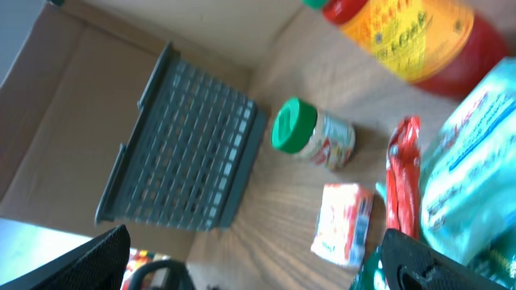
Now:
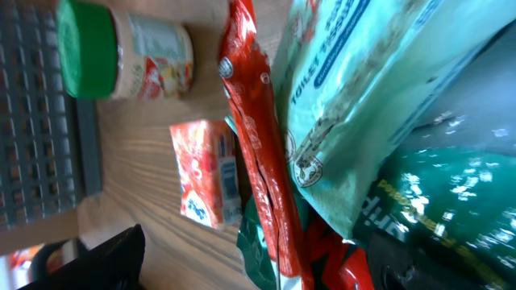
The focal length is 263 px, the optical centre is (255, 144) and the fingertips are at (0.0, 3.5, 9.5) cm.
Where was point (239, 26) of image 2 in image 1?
[407, 131]
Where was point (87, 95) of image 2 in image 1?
[285, 149]
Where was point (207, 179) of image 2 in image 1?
[345, 224]
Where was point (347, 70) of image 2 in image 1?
[471, 167]
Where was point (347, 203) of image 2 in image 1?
[460, 250]
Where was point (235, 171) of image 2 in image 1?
[366, 227]
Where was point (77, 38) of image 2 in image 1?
[296, 118]
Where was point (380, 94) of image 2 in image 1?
[493, 182]
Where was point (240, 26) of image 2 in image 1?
[408, 131]
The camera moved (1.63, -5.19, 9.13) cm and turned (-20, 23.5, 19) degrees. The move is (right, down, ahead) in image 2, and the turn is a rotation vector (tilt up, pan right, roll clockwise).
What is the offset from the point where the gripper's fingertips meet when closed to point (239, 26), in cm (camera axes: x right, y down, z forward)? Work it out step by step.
Match in image 1: (407, 131)
Lens distortion: small, but there's too little parallax to triangulate reliably
Depth by eye ≈ 9.4 cm
Right of the camera = (x − centre x) × depth / focal length = (239 − 255) × 9.4 / 263 = -0.6 cm
Down from the camera = (y − centre y) × depth / focal length = (26 − 144) × 9.4 / 263 = -4.2 cm
Offset = (right, down, depth) − fingertips = (-0.6, -4.2, 9.4) − (0.0, 3.5, 9.5) = (-0.6, -7.7, -0.1) cm
Would the fingertips close on that exact spot? no
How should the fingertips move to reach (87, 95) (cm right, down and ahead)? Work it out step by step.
Match in image 1: (285, 149)
Lens distortion: small
With the camera's turn undone = (285, 149) rotated by (20, -23.5, -19) degrees = (157, 61)
Disparity in x = 157 − 87 = 70 px
Pixels from centre = 157 − 255 = -98 px
Depth = (focal length × move right − pixels from centre × move ahead) / disparity = (263 × 1.63 − (-98) × 9.13) / 70 = (428.69 − (-894.74)) / 70 = 1323.43 / 70 = 18.9 cm
Right of the camera = (x − centre x) × depth / focal length = (87 − 255) × 18.9 / 263 = -12.1 cm
Down from the camera = (y − centre y) × depth / focal length = (95 − 144) × 18.9 / 263 = -3.5 cm
Offset = (right, down, depth) − fingertips = (-12.1, -3.5, 18.9) − (0.0, 3.5, 9.5) = (-12.1, -7.0, 9.4) cm
Would the fingertips close on that exact spot? no
